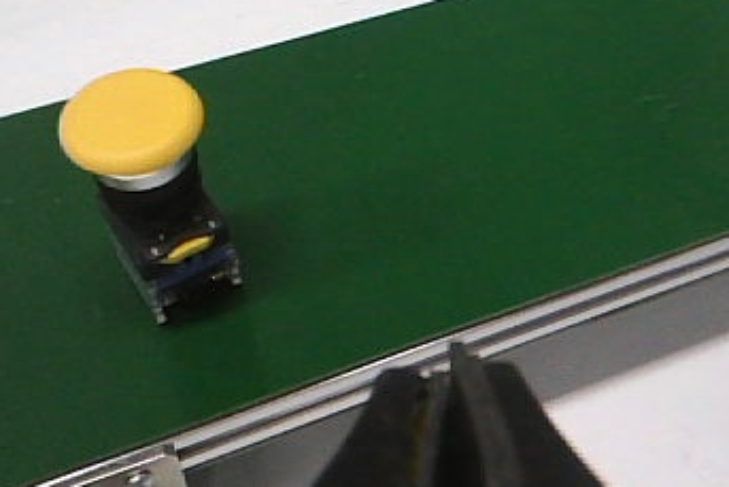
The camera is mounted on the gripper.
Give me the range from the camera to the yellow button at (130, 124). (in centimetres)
approx. 27.4 cm
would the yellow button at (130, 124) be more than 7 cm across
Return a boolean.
false
